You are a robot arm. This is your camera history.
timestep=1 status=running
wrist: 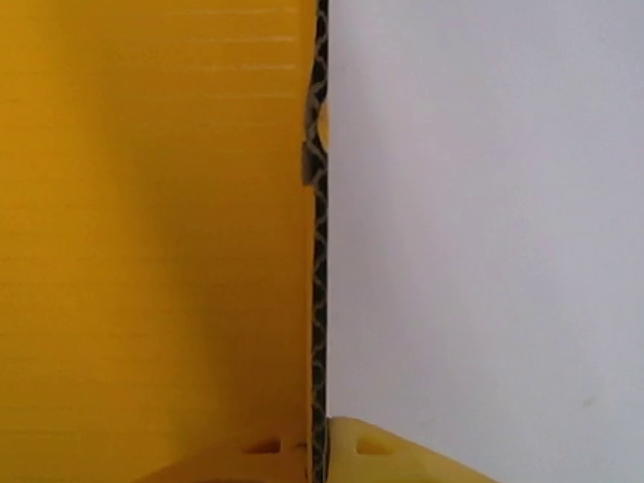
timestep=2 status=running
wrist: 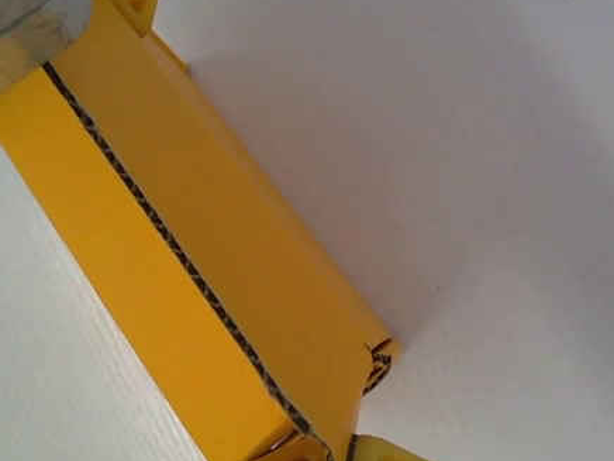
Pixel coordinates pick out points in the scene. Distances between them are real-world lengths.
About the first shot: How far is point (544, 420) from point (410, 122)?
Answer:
Approximately 14.8 cm
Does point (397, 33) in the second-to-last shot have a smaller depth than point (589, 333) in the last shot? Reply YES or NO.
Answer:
NO
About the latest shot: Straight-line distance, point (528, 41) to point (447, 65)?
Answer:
Approximately 3.2 cm
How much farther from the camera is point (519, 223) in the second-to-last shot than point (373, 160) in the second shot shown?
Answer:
5.3 cm
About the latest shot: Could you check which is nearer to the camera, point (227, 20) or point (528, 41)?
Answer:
Point (528, 41)
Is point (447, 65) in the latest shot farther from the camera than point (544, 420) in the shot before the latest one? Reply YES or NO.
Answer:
NO
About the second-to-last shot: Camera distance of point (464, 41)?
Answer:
Approximately 26.7 cm
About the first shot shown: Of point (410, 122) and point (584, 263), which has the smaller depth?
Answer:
Point (410, 122)
